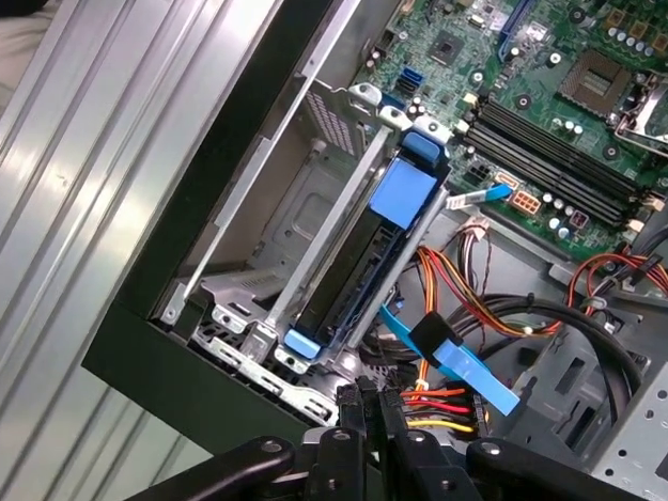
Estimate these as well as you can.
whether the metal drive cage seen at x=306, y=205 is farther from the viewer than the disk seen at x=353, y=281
Yes.

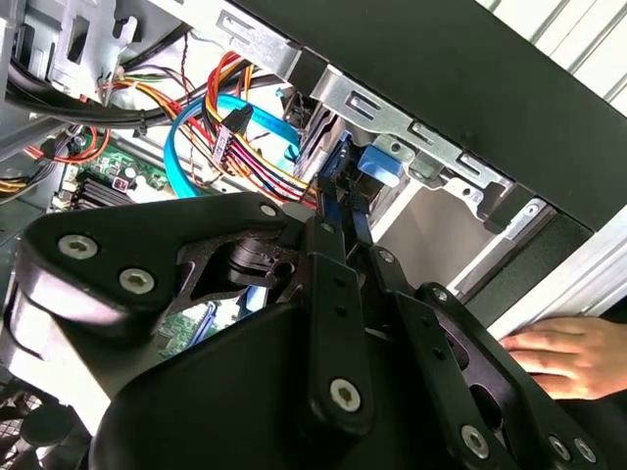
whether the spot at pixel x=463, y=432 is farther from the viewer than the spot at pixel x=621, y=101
No.

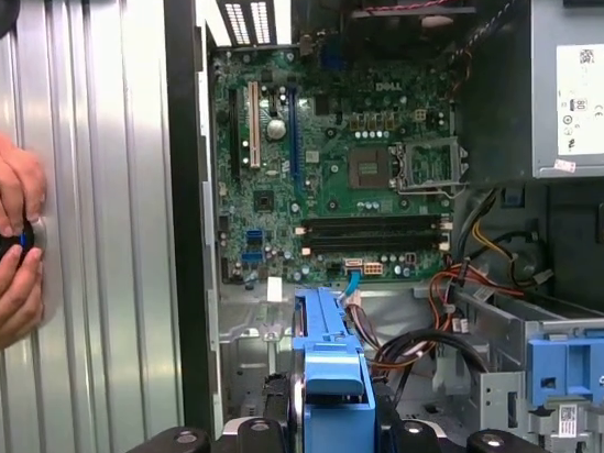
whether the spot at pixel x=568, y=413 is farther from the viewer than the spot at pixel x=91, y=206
No.

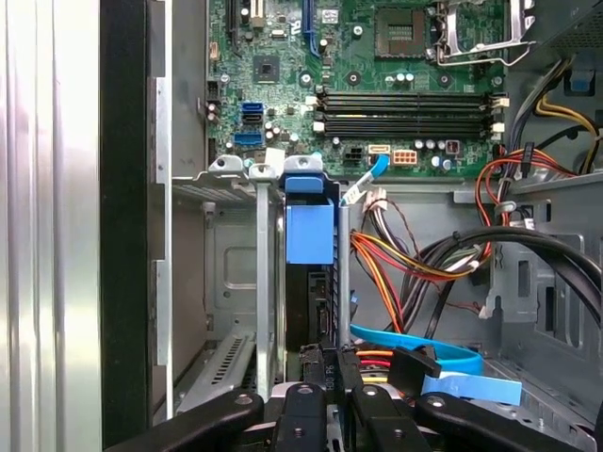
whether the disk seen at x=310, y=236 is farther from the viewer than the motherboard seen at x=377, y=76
No.

